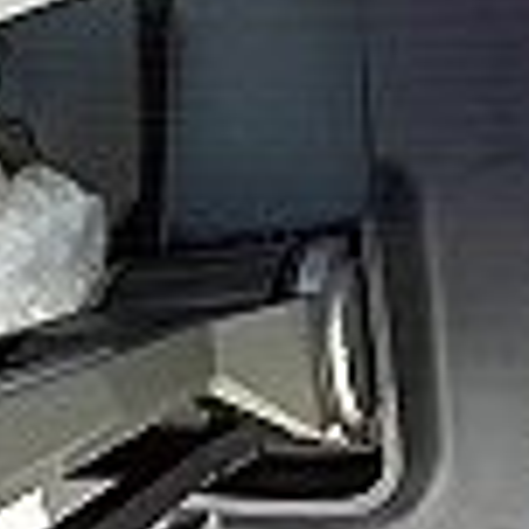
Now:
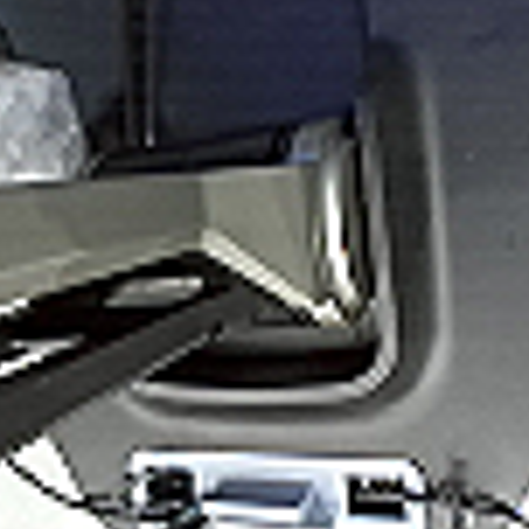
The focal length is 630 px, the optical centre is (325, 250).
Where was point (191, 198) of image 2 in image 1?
[202, 349]
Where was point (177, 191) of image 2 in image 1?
[190, 346]
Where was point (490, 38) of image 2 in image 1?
[490, 164]
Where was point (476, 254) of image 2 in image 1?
[480, 372]
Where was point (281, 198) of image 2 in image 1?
[288, 335]
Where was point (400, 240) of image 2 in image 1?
[404, 355]
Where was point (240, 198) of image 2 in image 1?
[248, 341]
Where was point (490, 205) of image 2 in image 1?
[493, 324]
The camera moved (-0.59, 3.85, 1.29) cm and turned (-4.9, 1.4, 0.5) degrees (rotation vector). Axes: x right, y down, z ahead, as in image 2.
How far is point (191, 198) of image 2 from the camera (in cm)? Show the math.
In image 1: (202, 349)
Lens distortion: small
Without the rotation = (202, 349) rotated by (4.9, -1.4, -0.5) degrees = (188, 296)
Shift in y = 296 - 198 = 98 px
Pixels from centre = 296 - 250 = 46 px
Depth = (focal length × move down - pixels from centre × move ahead) / shift = (630 × 3.85 - 46 × 1.29) / 98 = (2425.5 - 59.34) / 98 = 2366.16 / 98 = 24.1 cm
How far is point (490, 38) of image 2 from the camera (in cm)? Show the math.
In image 1: (490, 164)
Lens distortion: small
Without the rotation = (490, 164) rotated by (4.9, -1.4, -0.5) degrees = (475, 108)
Shift in y = 108 - 38 = 70 px
Pixels from centre = 108 - 250 = -142 px
Depth = (focal length × move down - pixels from centre × move ahead) / shift = (630 × 3.85 - (-142) × 1.29) / 70 = (2425.5 - (-183.18)) / 70 = 2608.68 / 70 = 37.3 cm
